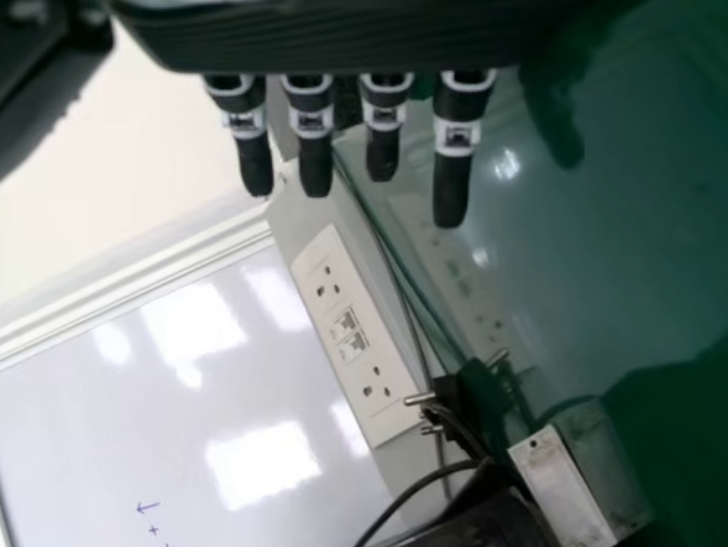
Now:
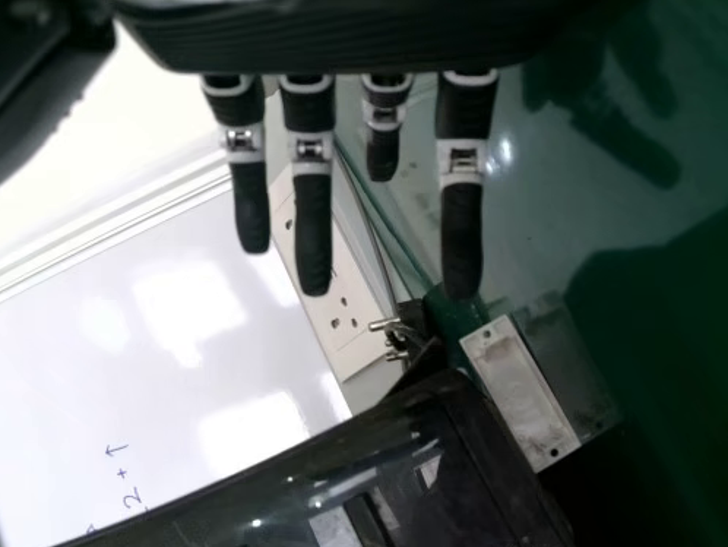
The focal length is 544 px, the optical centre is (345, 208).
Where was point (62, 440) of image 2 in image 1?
[93, 496]
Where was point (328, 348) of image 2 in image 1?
[360, 415]
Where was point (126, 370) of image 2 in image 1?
[158, 430]
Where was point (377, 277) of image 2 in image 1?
[411, 350]
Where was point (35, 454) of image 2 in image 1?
[66, 508]
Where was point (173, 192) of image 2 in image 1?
[204, 252]
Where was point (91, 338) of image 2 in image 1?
[122, 397]
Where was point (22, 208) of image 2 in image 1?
[49, 260]
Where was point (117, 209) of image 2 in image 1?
[147, 268]
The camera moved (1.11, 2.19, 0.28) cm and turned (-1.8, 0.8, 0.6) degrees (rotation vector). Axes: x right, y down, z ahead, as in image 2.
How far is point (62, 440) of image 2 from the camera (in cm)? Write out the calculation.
Same point in image 1: (93, 496)
Lens distortion: too large to triangulate
Depth by eye ≈ 21.8 cm
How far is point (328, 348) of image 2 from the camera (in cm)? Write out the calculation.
Same point in image 1: (360, 415)
Lens distortion: too large to triangulate
Depth by eye ≈ 21.5 cm
